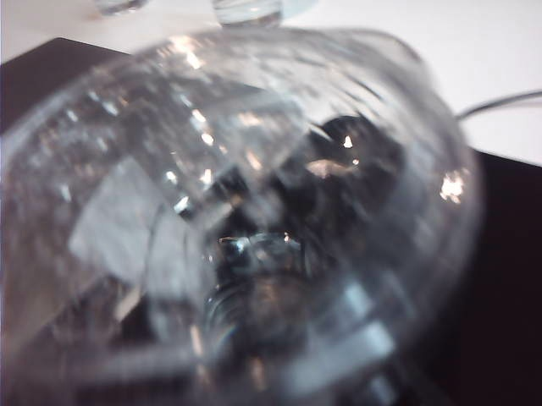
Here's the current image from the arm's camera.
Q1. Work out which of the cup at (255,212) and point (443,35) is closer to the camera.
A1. The cup at (255,212)

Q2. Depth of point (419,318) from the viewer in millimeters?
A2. ~149 millimetres

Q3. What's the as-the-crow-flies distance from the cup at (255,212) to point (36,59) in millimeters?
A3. ~315 millimetres

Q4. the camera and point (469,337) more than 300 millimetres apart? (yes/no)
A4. No

